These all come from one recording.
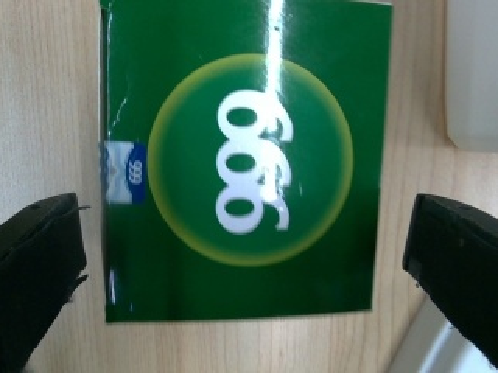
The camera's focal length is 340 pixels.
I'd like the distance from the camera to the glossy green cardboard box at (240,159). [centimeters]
around 8.6 centimetres
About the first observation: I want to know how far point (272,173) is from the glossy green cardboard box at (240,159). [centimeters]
around 0.9 centimetres
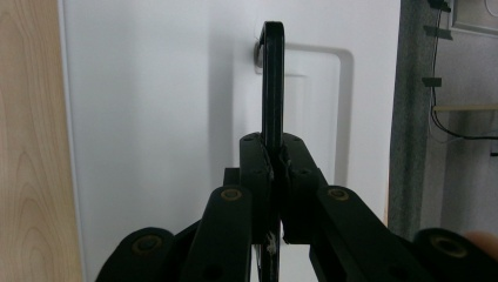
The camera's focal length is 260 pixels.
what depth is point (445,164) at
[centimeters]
around 140.7 centimetres
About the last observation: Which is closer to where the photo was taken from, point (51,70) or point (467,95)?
point (51,70)
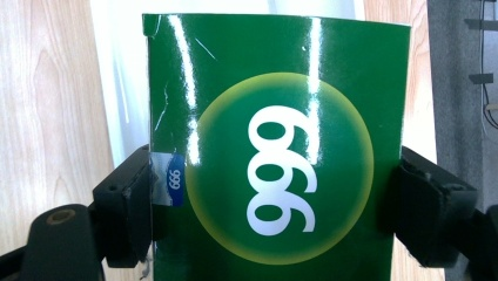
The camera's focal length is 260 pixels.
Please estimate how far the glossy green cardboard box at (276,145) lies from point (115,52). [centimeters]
around 26.5 centimetres
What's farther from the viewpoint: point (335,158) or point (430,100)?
point (430,100)
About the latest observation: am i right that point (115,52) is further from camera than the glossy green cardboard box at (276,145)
yes
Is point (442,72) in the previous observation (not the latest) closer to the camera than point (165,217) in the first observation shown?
no
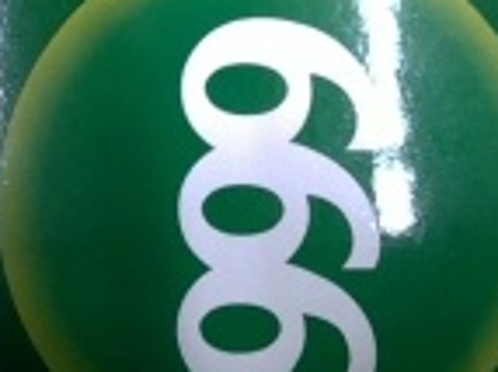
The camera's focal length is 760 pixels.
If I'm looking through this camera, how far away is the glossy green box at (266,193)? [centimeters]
around 6.7 centimetres
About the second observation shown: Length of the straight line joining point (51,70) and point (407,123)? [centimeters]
around 143.2 centimetres
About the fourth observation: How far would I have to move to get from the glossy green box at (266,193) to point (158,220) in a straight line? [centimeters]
around 1.0 centimetres
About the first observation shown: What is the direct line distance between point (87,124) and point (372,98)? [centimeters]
around 11.9 centimetres
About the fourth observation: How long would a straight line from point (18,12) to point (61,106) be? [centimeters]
around 0.9 centimetres
